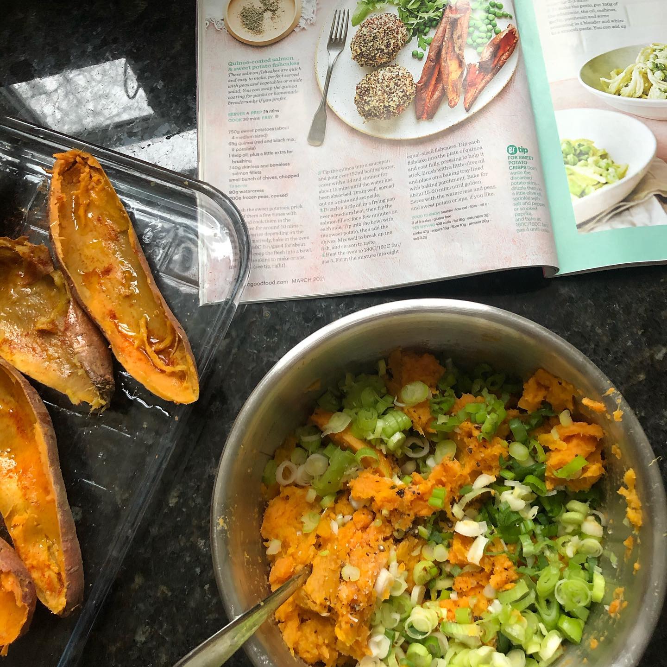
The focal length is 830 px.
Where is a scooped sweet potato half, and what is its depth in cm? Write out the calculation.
Position in the image: (116, 278)
Edge pixels: (54, 156), (179, 403)
Apparent span = √((179 − 54)² + (403 − 156)²) = 277 px
Physical span ≈ 16.0 cm
Distance from the camera = focal length × physical span ÷ apparent span = 830 × 16.0 ÷ 277 = 47.9 cm
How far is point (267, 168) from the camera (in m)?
0.51
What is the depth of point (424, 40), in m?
0.51
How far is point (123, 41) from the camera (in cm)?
54.6
